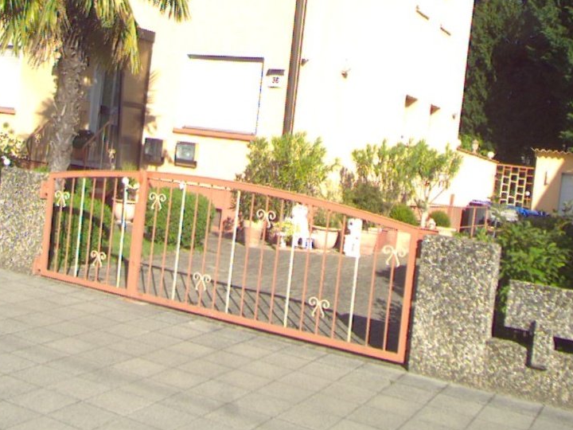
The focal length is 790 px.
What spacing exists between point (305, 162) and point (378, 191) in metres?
1.34

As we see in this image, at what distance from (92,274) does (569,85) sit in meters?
31.0

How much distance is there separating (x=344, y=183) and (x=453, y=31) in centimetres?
664

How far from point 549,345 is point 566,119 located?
116ft

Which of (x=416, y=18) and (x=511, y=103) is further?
(x=511, y=103)

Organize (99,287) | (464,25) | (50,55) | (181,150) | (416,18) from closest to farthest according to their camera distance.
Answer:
1. (99,287)
2. (50,55)
3. (181,150)
4. (416,18)
5. (464,25)

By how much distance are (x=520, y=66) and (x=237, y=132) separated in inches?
1175

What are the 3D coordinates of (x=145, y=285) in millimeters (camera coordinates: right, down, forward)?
(-1409, 670, 7728)

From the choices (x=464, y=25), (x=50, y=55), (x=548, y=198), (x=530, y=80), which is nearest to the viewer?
(x=50, y=55)

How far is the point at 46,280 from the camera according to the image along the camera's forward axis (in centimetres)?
722

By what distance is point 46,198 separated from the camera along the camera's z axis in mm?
7278

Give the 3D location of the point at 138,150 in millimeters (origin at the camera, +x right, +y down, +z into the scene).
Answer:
(-2731, -1129, 14138)

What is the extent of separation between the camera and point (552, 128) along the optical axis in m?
38.2

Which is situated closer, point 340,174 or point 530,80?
point 340,174

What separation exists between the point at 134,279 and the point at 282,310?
140cm

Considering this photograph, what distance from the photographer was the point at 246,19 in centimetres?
1307

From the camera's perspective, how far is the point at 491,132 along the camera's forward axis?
39197 mm

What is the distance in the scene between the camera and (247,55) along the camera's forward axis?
13056mm

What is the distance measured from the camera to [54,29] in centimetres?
847

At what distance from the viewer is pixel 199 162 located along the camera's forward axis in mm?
13516

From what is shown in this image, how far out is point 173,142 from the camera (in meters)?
13.8

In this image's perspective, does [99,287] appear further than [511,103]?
No

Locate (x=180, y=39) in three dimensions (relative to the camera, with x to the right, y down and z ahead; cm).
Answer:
(-189, -300, 1369)
